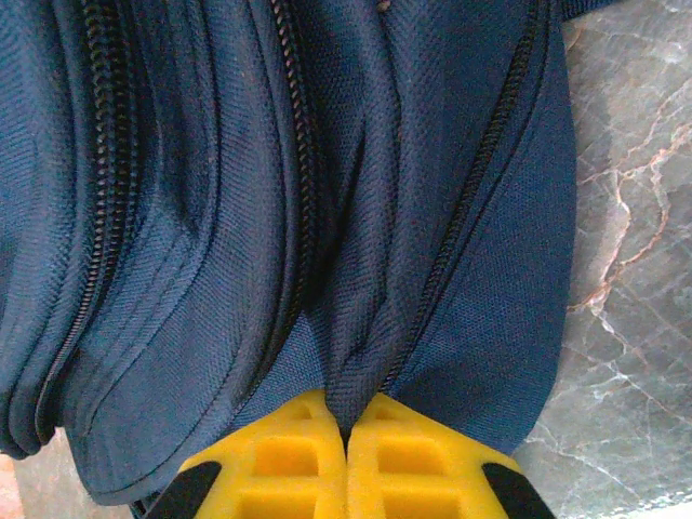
Which one is more distant from the lens: the surface at (425, 203) or the black zip track @ (477, 184)?
Answer:
The black zip track @ (477, 184)
What distance is the surface at (290, 53) from the camera at? (Unit: centimeters)
Answer:
8cm
How far do you reckon the black zip track @ (477, 184) is from the surface at (628, 495)? (Unit: centimeters)
Answer:
10cm
What's the depth of the surface at (464, 357) in this frame? (Unit: centimeters)
Answer:
11cm
Camera-to-surface at (482, 374) range? (Unit: centimeters)
Answer:
11cm
Looking at this photo, what's the depth of the surface at (407, 241)? (Unit: centimeters)
Answer:
8cm
